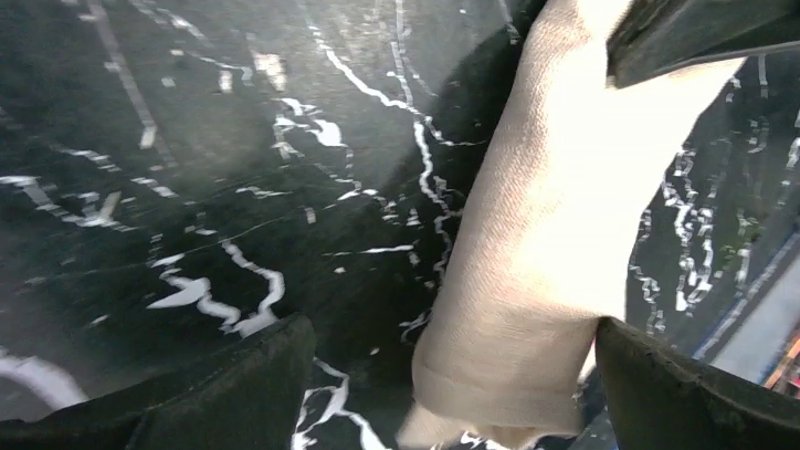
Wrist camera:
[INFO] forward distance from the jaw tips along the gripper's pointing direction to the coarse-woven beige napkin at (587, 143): 4 cm
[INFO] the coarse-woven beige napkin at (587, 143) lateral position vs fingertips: Right: 4 cm
